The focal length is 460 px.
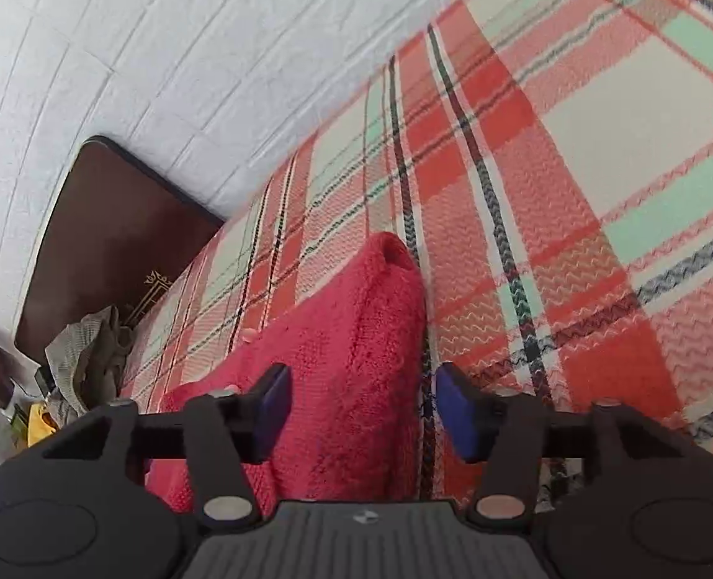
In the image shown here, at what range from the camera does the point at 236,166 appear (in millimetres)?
604

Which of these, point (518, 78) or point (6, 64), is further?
point (6, 64)

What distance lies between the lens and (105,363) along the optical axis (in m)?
0.718

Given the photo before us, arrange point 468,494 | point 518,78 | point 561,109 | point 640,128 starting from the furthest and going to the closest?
point 518,78 > point 561,109 > point 640,128 > point 468,494

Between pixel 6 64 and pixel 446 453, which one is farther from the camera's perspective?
pixel 6 64

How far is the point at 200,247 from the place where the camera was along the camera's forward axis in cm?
69.7

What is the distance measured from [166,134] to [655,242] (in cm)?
59.9

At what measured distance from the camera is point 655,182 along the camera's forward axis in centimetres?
14.2

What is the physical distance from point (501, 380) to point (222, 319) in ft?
1.103

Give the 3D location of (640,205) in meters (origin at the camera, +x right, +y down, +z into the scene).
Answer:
(0.103, -0.029, 0.144)

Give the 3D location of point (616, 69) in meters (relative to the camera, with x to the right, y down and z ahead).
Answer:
(0.125, -0.104, 0.180)

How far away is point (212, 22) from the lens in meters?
0.454

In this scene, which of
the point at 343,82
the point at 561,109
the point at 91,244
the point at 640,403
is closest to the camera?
the point at 640,403

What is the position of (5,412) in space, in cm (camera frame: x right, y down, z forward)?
(-129.3, 47.5, 131.3)

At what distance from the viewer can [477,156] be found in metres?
0.240

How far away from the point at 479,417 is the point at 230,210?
624mm

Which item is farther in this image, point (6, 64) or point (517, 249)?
point (6, 64)

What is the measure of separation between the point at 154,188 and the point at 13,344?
84.7 centimetres

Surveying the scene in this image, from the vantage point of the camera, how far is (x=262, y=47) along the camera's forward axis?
0.477 m

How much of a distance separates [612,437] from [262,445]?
2.91 inches

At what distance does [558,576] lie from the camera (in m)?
0.043

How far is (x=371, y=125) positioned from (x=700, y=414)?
0.329 m

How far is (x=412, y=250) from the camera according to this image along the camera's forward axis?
24.5cm
